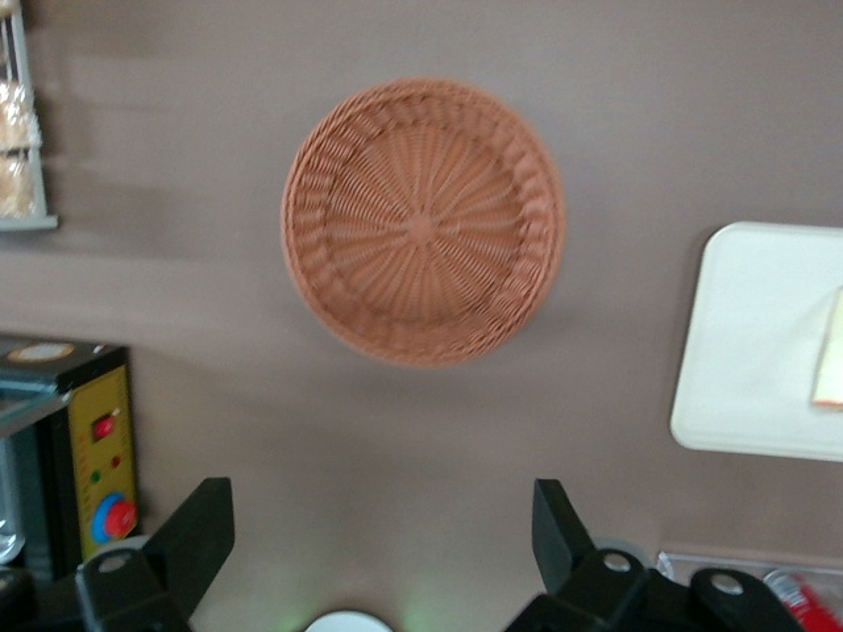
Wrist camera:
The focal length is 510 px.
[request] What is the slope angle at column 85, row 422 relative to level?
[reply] Approximately 89°
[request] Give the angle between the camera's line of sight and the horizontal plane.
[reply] Approximately 76°
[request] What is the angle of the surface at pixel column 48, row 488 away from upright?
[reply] Approximately 65°
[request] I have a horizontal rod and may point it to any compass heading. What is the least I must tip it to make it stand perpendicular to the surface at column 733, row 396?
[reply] Approximately 89°
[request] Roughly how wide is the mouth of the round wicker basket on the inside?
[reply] Approximately 27.5 centimetres
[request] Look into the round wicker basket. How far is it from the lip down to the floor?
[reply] Approximately 4.5 centimetres
